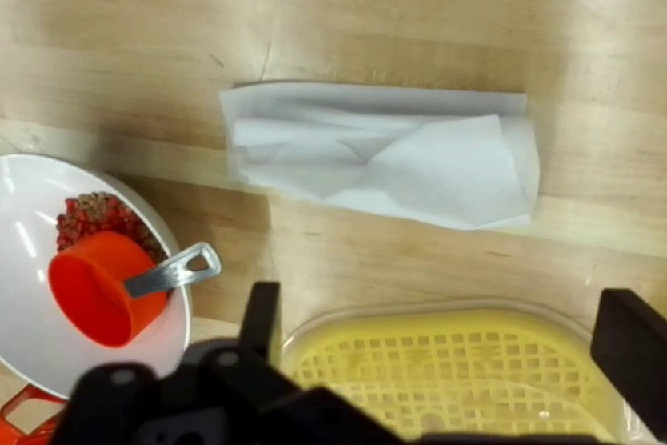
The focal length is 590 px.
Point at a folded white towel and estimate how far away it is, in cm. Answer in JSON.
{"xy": [381, 157], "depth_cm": 33.0}
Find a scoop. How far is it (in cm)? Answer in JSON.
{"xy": [95, 302], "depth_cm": 41.3}
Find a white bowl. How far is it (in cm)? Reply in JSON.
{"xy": [0, 253], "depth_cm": 40.2}
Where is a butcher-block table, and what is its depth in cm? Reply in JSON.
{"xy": [430, 15], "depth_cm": 31.4}
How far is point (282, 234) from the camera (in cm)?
39.4
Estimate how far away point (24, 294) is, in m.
0.418
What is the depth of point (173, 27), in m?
0.353
